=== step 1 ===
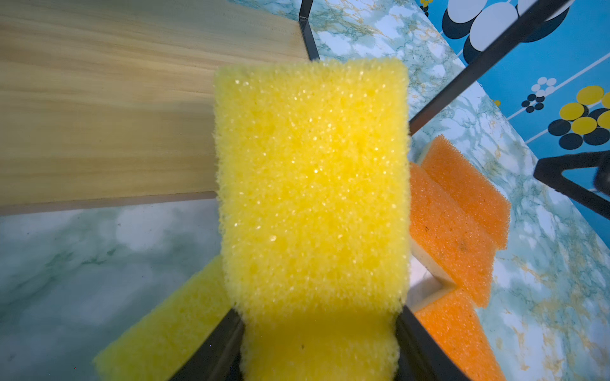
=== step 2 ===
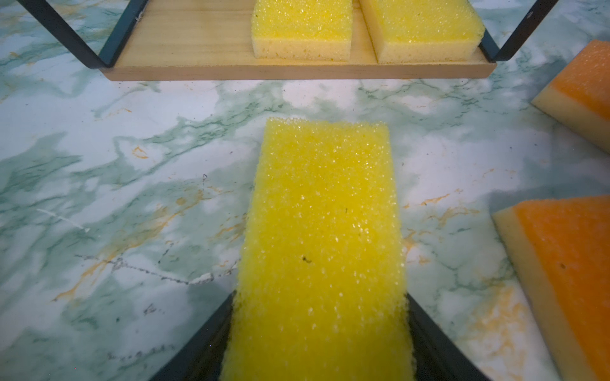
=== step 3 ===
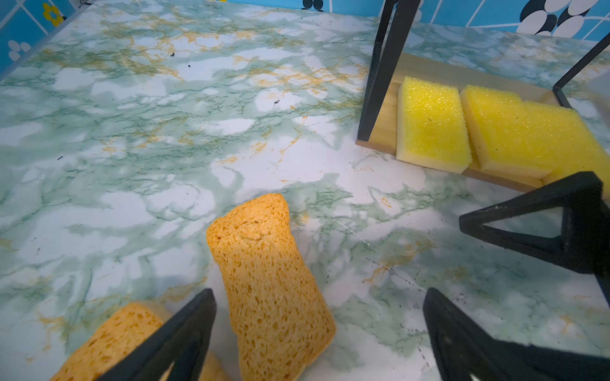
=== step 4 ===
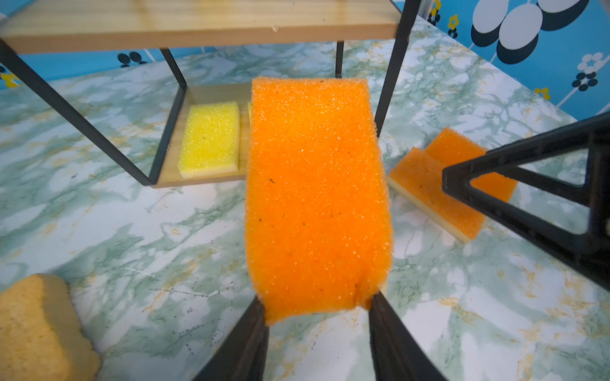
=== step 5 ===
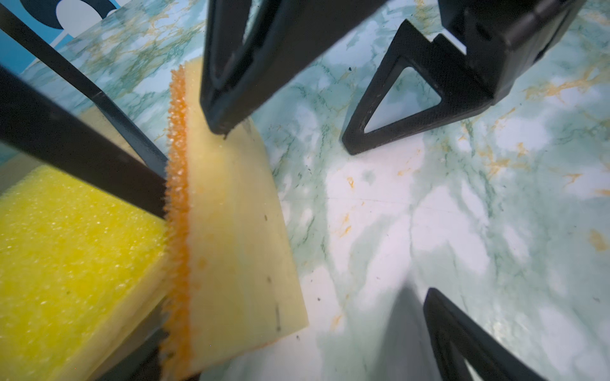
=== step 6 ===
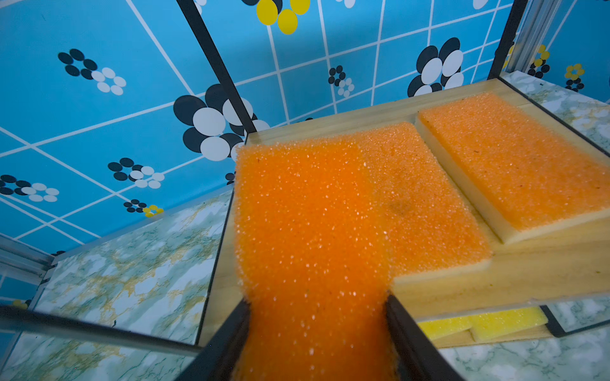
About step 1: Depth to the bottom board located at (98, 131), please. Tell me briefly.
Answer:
130 millimetres or so.
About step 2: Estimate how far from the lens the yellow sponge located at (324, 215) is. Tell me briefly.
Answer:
Its depth is about 88 millimetres.
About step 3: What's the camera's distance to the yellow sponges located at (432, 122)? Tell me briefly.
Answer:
The camera is 235 millimetres from the yellow sponges located at (432, 122).
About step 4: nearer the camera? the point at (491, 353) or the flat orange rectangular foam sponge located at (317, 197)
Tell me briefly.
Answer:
The flat orange rectangular foam sponge located at (317, 197) is nearer.
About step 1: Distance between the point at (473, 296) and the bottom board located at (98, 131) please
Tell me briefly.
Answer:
Estimated: 292 millimetres.
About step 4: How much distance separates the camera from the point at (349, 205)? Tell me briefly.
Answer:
Its depth is about 99 millimetres.
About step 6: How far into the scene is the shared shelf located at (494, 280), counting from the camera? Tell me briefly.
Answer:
The shared shelf located at (494, 280) sits about 118 millimetres away.
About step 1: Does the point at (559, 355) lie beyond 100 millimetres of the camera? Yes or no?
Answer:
Yes
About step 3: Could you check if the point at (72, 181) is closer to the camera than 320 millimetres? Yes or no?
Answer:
Yes
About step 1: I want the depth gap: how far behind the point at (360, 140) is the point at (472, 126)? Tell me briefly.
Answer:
I'd say 268 millimetres.
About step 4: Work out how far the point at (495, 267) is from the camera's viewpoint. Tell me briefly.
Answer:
240 millimetres from the camera.
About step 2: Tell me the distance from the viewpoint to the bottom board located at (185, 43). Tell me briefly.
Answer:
Somewhere near 164 millimetres.
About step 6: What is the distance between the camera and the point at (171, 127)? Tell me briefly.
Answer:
Looks like 395 millimetres.
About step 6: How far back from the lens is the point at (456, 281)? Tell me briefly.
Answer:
I'd estimate 122 millimetres.
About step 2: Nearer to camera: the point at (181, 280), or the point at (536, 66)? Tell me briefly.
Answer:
That would be the point at (181, 280).
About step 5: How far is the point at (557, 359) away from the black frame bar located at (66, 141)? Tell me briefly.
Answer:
I'd say 180 millimetres.
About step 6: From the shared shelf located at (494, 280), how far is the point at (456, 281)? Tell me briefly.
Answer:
approx 19 millimetres
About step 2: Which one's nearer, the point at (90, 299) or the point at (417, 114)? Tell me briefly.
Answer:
The nearer one is the point at (90, 299).
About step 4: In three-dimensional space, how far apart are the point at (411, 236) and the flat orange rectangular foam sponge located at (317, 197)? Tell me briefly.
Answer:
The distance is about 204 millimetres.
